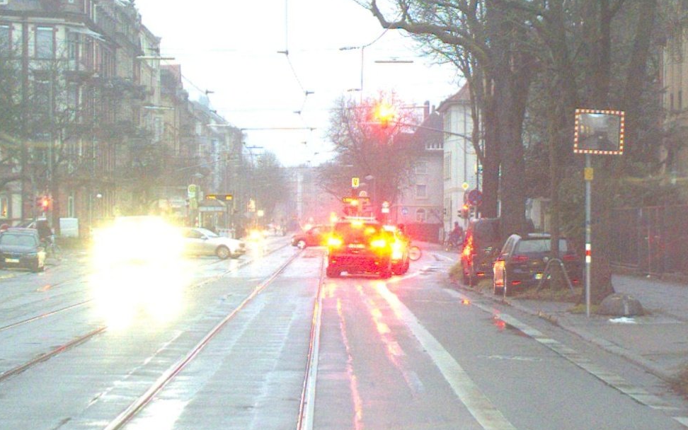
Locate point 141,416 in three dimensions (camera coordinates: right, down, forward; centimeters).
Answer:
(-162, 161, 1945)

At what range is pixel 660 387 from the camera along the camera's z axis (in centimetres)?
2496

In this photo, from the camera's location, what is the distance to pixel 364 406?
20280mm

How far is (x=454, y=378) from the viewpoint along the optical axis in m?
24.7

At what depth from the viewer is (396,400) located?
21.4 m

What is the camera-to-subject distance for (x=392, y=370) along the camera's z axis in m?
25.5

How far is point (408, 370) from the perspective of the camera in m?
25.6

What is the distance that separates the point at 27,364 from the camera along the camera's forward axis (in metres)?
26.0

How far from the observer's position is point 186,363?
2635cm

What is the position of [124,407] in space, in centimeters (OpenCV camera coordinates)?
(-179, 156, 1979)

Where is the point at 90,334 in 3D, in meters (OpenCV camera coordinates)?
(-3.38, 1.59, 32.33)

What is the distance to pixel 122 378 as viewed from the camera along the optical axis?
23.7 metres

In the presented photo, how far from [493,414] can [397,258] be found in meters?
51.9

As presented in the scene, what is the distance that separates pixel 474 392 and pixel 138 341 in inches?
351
